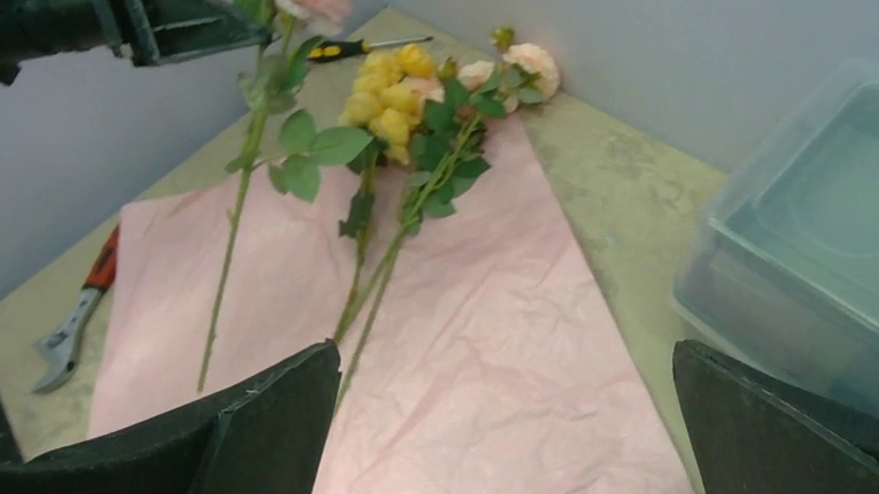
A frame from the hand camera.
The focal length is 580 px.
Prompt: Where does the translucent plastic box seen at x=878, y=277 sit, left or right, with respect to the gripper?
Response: Right.

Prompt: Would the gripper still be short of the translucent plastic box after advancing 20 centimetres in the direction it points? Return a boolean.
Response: False

